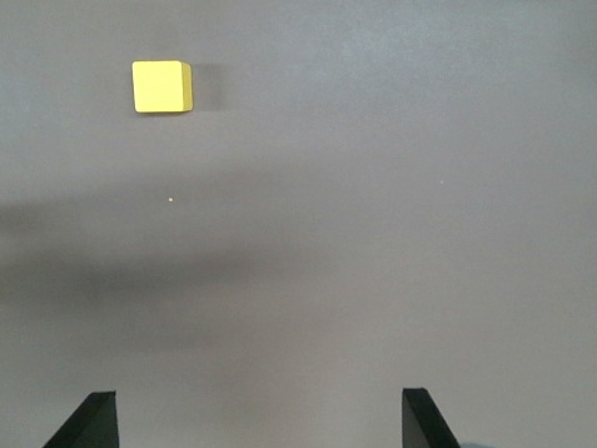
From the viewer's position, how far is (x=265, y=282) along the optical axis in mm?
588

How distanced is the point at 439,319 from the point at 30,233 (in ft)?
1.666

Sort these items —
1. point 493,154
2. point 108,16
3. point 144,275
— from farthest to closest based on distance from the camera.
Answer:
point 144,275
point 493,154
point 108,16

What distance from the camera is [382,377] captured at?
2.032ft

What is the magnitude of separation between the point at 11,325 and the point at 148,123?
317 mm

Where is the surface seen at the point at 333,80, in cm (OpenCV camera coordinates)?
(3.8, -15.7, 53.0)

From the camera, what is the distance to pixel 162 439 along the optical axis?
0.644m

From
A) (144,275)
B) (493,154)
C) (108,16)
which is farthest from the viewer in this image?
(144,275)

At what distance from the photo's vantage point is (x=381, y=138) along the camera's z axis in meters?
0.545

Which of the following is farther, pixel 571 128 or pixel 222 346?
pixel 222 346

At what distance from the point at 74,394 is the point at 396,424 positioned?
42.4 cm

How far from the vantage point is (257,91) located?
0.533 metres

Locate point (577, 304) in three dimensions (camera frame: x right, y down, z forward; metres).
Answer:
(0.342, 0.099, 0.594)

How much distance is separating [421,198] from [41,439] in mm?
590

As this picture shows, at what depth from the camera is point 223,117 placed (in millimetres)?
540

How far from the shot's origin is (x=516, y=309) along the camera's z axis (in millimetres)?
596

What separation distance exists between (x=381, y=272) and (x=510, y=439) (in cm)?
29.7

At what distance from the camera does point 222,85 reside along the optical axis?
1.743 ft

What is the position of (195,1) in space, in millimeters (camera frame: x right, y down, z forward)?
(-109, -236, 510)

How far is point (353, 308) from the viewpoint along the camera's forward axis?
59.6 centimetres

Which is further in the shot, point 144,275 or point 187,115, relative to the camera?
point 144,275

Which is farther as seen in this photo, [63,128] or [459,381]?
[459,381]

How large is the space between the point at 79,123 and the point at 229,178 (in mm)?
180
